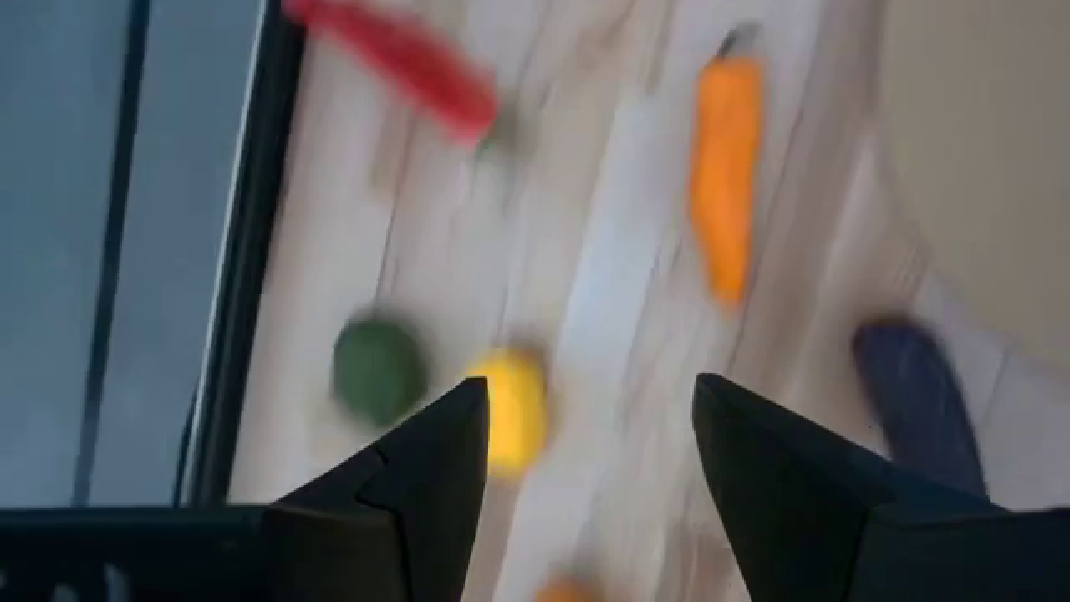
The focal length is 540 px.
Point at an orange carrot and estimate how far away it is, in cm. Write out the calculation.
Position in the image: (729, 81)
Opposite edges: (715, 295), (733, 57)
Size in the image = sqrt((733 - 715)**2 + (295 - 57)**2) = 239 px
True size ~ 12.0 cm
Depth = focal length * true size / size in the image = 540 * 12.0 / 239 = 27.1 cm
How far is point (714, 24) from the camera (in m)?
0.293
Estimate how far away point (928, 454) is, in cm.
24.6
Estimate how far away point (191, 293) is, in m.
1.585
